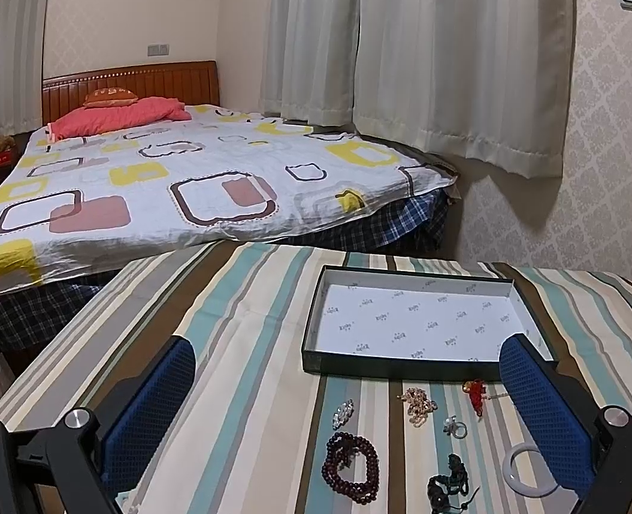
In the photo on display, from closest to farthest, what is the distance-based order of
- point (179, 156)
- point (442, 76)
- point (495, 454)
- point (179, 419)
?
1. point (495, 454)
2. point (179, 419)
3. point (442, 76)
4. point (179, 156)

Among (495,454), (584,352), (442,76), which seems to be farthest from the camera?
(442,76)

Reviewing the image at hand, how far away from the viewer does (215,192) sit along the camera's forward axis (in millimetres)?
908

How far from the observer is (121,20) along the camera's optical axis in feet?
6.538

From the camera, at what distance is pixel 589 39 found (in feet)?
2.262

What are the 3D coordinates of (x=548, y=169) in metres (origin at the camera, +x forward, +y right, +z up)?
(0.901, 0.675, 0.250)

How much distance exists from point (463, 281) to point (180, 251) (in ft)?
1.778

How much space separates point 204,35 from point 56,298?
8.606ft

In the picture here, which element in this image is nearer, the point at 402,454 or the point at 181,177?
the point at 402,454

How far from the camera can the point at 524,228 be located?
3.507ft

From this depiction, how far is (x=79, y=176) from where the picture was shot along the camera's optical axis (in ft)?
3.102

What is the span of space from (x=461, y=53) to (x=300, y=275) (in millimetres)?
894

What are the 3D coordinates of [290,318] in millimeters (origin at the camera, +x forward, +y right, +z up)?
(532, -38, -90)

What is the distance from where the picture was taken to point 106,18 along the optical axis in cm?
190.7

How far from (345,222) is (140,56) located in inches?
91.11

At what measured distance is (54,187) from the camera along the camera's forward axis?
2.787 feet

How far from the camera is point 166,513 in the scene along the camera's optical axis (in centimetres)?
25.4

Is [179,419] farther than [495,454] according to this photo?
Yes

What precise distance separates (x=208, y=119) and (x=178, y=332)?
1.849 m

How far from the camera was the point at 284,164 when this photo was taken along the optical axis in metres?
1.105

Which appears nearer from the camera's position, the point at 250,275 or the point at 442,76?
the point at 250,275

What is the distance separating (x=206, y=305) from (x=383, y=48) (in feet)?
3.763

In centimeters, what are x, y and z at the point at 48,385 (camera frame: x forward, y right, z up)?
(36.5, -35.0, -17.0)
